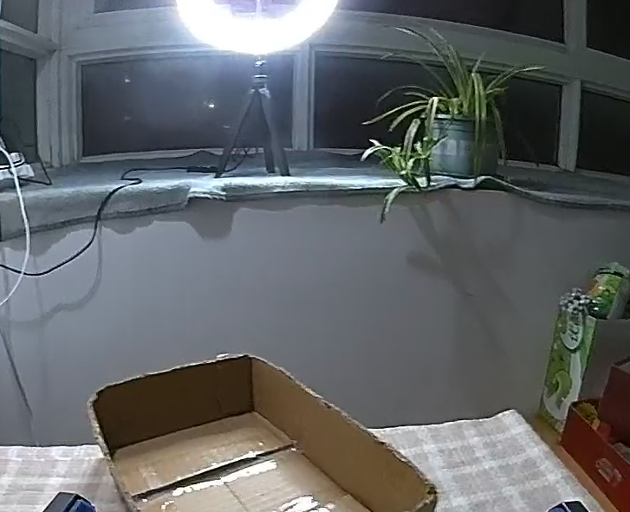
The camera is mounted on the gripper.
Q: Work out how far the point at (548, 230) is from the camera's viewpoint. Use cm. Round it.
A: It's about 88 centimetres away.
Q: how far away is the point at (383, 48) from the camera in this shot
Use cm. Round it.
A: Close to 149 centimetres.
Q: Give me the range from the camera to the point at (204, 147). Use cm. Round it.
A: Approximately 153 centimetres.
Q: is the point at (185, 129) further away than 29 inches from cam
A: yep
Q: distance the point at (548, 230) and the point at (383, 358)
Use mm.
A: roughly 371 millimetres
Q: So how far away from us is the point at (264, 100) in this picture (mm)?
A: I'd estimate 846 millimetres.
